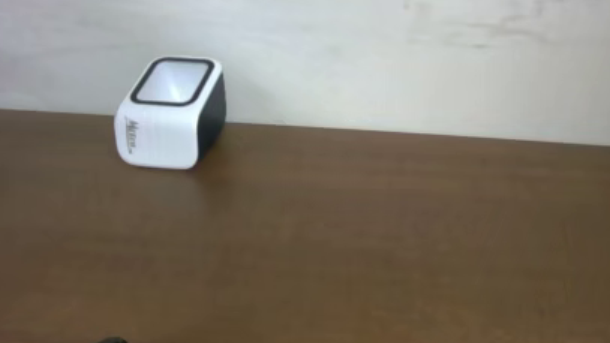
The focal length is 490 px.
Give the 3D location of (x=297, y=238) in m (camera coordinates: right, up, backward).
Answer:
(-0.005, -0.058, -0.422)

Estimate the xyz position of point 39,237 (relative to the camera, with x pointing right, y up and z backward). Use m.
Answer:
(-0.221, -0.056, -0.438)

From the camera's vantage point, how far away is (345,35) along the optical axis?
0.585m

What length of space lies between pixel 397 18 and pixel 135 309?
41.4cm

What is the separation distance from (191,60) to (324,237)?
28.7cm

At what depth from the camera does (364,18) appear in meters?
0.572

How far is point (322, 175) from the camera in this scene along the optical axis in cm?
52.3

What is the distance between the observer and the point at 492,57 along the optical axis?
562 millimetres

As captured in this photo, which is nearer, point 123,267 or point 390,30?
point 123,267

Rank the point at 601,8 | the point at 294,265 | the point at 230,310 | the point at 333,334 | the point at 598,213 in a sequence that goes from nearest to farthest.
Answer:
1. the point at 333,334
2. the point at 230,310
3. the point at 294,265
4. the point at 598,213
5. the point at 601,8

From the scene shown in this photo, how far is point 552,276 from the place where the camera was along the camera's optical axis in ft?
1.187

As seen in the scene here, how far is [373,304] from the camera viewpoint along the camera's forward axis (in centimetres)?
34.5

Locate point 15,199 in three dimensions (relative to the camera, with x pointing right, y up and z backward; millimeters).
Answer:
(-272, -28, -497)

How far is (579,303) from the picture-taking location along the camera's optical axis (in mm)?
333

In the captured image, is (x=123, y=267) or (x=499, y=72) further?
(x=499, y=72)

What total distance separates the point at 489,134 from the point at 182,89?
0.375m

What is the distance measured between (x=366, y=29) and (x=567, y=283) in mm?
364

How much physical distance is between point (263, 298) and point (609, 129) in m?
0.489

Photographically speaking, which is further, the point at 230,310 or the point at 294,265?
the point at 294,265

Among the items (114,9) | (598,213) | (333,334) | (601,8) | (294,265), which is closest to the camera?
(333,334)

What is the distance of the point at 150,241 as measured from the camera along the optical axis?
1.400 ft

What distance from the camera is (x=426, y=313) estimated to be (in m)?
0.334

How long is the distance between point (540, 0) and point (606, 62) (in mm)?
111
